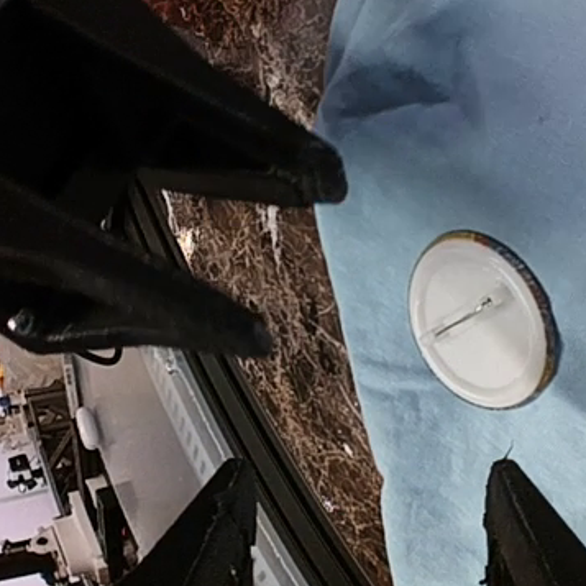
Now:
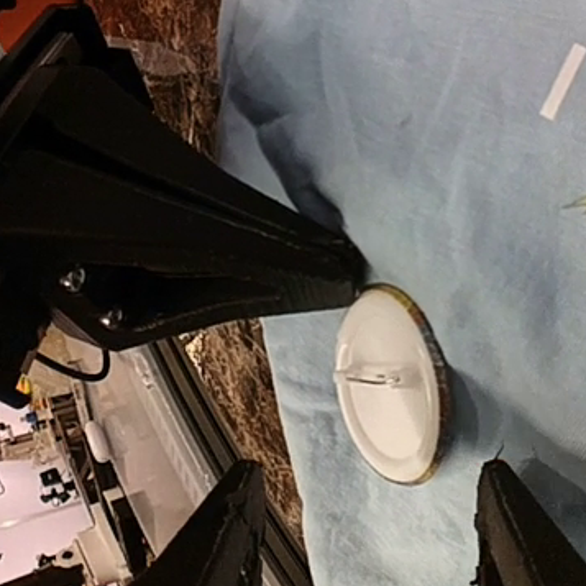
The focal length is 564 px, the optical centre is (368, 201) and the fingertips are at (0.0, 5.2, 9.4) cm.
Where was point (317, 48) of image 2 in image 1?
[456, 47]
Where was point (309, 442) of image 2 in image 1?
[393, 418]
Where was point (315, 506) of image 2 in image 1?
[398, 480]
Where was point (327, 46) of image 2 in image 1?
[466, 47]
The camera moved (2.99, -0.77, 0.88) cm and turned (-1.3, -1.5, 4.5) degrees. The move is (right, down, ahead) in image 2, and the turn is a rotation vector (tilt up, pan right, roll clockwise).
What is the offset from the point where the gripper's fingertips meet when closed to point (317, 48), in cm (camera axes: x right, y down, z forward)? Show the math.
Same point in image 1: (456, 47)
Lens distortion: small
Without the rotation = (456, 47) rotated by (1.3, 1.5, -4.5) degrees = (459, 25)
Parallax in x = 459 - 317 = 142 px
Pixels from centre = 459 - 368 = 91 px
Depth = (focal length * move right - pixels from centre * move ahead) / parallax = (564 * 2.99 - 91 * 0.88) / 142 = (1686.36 - 80.08) / 142 = 1606.28 / 142 = 11.3 cm
Right of the camera ≈ -1.1 cm
Down from the camera ≈ -3.2 cm
Offset = (right, down, depth) - fingertips = (-1.1, -3.2, 11.3) - (0.0, 5.2, 9.4) = (-1.1, -8.4, 1.9) cm
Between the fingers? no
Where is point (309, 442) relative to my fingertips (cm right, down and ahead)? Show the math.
Same point in image 1: (393, 418)
Lens distortion: large, but it mostly cancels out here
Without the rotation = (393, 418) rotated by (1.3, 1.5, -4.5) degrees = (424, 401)
Parallax in x = 424 - 309 = 115 px
Pixels from centre = 424 - 368 = 56 px
Depth = (focal length * move right - pixels from centre * move ahead) / parallax = (564 * 2.99 - 56 * 0.88) / 115 = (1686.36 - 49.28) / 115 = 1637.08 / 115 = 14.2 cm
Right of the camera ≈ -1.6 cm
Down from the camera ≈ 6.5 cm
Offset = (right, down, depth) - fingertips = (-1.6, 6.5, 14.2) - (0.0, 5.2, 9.4) = (-1.6, 1.3, 4.8) cm
Between the fingers? no
